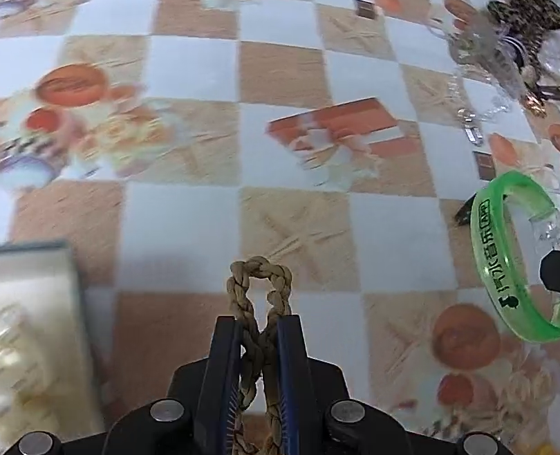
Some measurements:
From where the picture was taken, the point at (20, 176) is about 21.8 cm away.
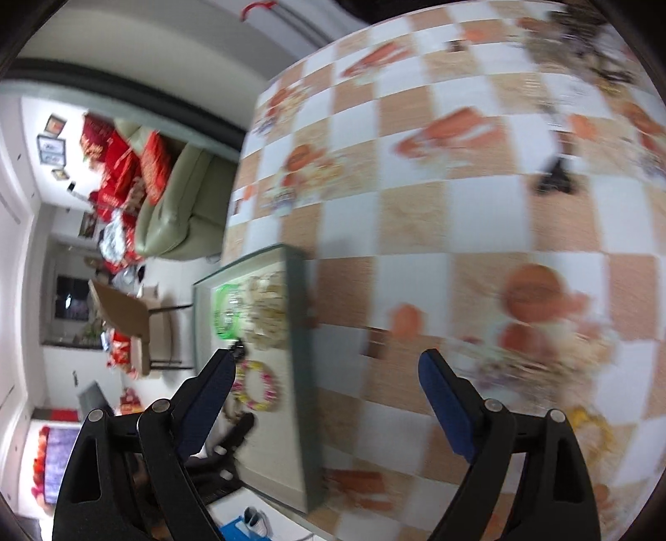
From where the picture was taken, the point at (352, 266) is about 23.7 cm away.
